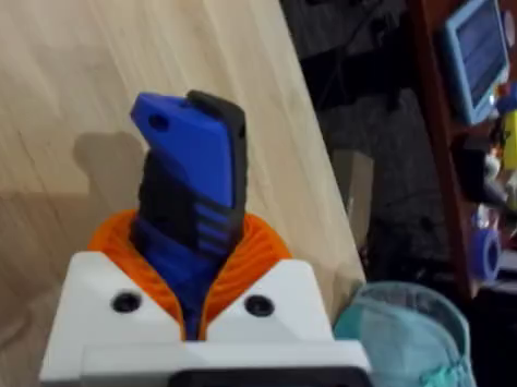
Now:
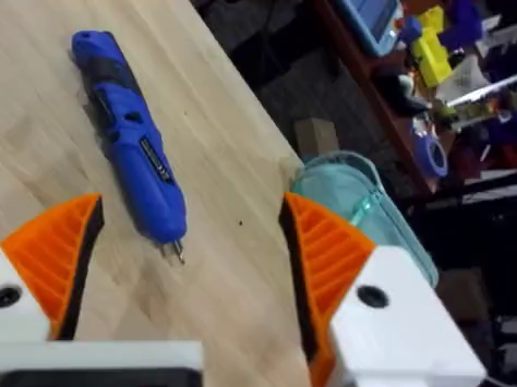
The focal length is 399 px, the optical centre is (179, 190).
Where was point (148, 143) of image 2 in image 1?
moved
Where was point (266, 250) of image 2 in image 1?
hidden
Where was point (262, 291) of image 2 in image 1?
hidden
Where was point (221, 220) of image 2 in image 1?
hidden
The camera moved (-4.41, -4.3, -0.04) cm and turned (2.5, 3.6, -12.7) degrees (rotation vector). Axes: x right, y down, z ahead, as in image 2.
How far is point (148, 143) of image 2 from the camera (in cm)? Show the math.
In image 1: it moved, so can't triangulate
Depth: about 20.7 cm
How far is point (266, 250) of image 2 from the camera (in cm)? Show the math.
In image 1: hidden, so can't triangulate
Depth: about 30.6 cm
